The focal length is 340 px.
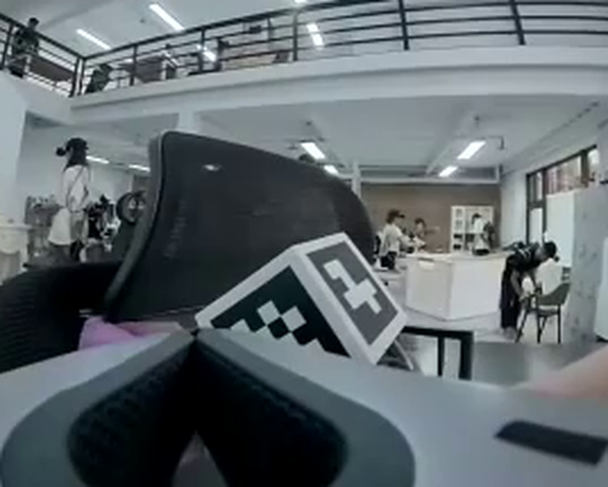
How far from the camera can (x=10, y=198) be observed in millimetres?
2433

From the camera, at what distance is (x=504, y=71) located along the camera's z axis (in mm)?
2926

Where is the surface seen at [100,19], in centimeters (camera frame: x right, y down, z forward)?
(-413.5, -478.3, 535.9)

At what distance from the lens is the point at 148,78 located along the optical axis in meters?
4.322

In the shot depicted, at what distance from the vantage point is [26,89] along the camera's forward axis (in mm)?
3342

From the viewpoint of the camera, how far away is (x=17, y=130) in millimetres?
2347

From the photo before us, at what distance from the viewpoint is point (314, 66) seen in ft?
10.739

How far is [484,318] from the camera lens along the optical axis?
126.0 centimetres

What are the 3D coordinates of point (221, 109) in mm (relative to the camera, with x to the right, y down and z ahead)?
(-922, -1563, 3711)

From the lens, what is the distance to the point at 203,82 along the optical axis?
3599 millimetres

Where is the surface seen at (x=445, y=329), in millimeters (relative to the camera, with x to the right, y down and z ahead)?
(454, 278, 1134)

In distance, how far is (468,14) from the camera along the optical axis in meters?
3.276
